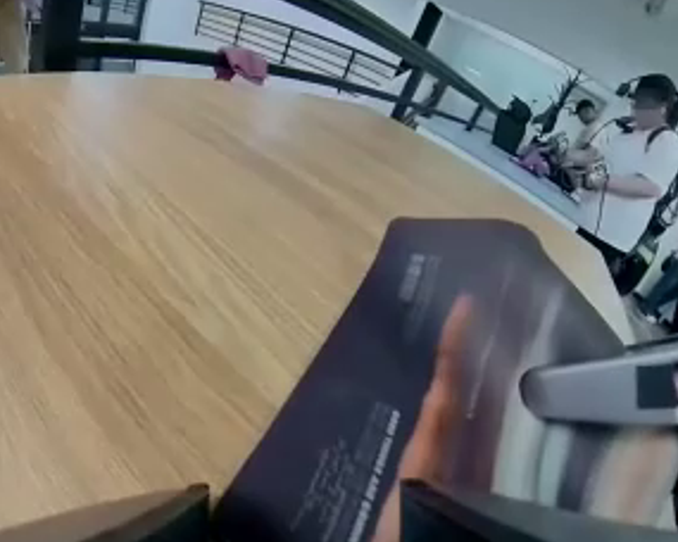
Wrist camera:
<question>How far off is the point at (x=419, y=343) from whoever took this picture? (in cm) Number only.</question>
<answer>18.9</answer>
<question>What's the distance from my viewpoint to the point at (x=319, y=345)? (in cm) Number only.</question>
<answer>17.5</answer>
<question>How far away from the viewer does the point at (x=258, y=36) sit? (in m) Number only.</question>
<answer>6.153</answer>
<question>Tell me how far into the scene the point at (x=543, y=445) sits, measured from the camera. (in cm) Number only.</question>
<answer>14.9</answer>
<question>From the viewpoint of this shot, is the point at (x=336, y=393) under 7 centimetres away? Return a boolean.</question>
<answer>false</answer>
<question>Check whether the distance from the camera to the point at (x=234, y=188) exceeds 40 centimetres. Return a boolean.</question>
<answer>false</answer>
